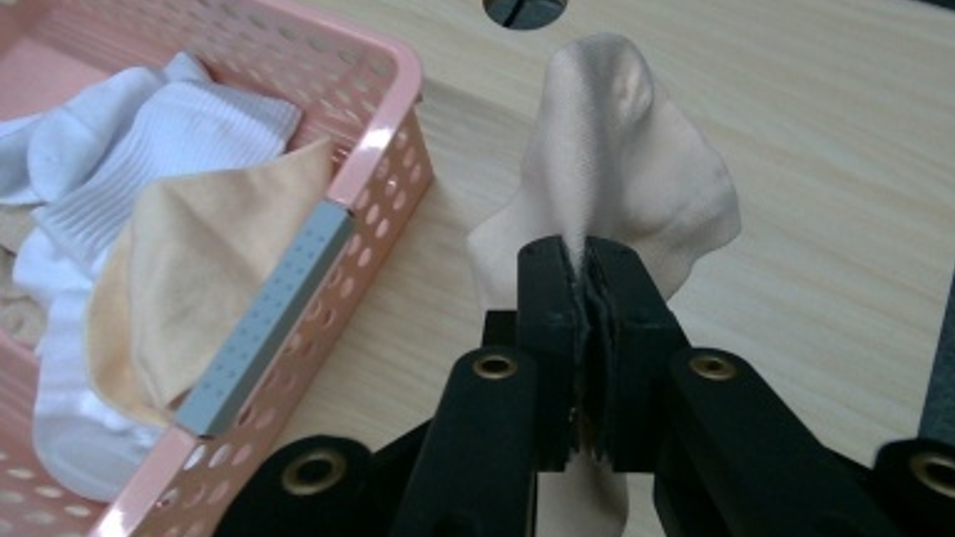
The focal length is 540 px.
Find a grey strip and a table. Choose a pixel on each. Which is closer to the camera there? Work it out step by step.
Grey strip: at (267, 312), depth ≈ 16.3 cm
Table: at (844, 147), depth ≈ 26.9 cm
Comparison: 16.3 < 26.9
Answer: grey strip
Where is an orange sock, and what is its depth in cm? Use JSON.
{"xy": [187, 287], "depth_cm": 19.7}
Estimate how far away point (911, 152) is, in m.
0.266
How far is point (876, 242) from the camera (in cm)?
25.0
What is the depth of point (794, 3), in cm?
30.2
